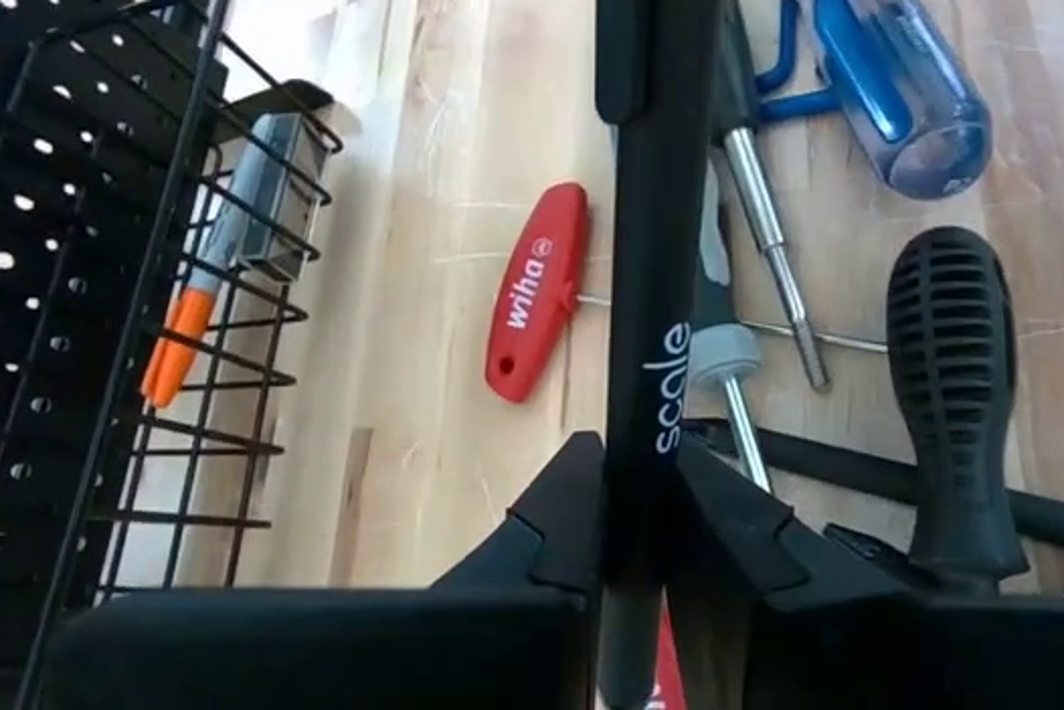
Measure the red key at pixel (537, 288) for me, longest side.
79 millimetres end to end.
Can the hand, opened 40 millimetres, get around the red key at pixel (537, 288)?
yes
